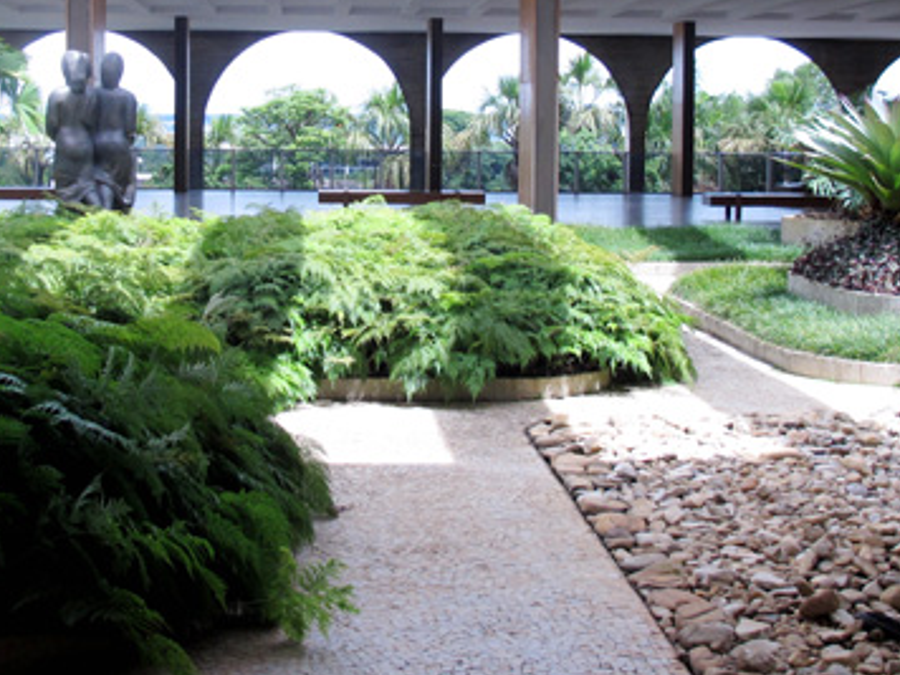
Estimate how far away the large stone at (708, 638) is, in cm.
284.5
